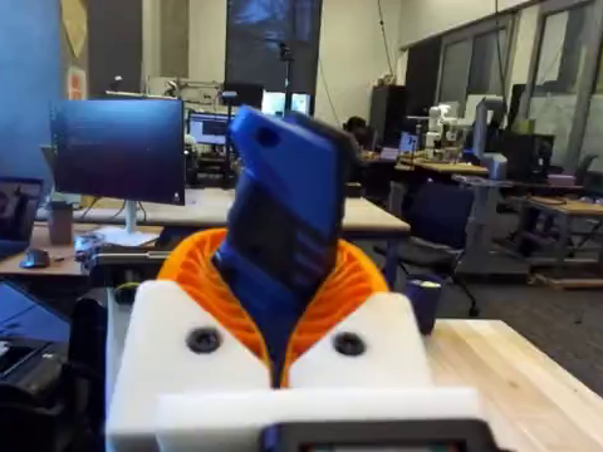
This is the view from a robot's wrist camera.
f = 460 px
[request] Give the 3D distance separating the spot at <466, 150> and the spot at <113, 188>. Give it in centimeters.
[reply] Around 326.7 centimeters.
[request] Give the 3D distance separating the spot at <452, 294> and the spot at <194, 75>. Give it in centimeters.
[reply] Around 433.4 centimeters.
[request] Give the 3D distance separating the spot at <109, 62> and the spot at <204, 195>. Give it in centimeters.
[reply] Around 203.7 centimeters.
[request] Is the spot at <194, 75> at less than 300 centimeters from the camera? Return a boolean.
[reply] false
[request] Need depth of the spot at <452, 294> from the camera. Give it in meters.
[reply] 3.313 meters, roughly.
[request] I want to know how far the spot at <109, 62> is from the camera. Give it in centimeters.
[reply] Looks like 408.9 centimeters.
